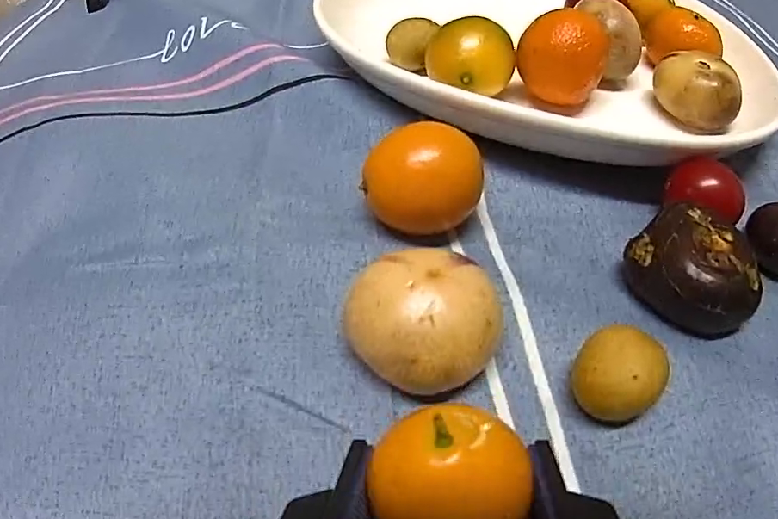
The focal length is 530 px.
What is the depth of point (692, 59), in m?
0.209
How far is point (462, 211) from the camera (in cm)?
16.5
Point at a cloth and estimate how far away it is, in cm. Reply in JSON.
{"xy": [62, 353], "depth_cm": 13.6}
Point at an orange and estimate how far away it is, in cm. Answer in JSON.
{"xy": [449, 473], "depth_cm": 9.4}
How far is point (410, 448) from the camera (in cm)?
9.7
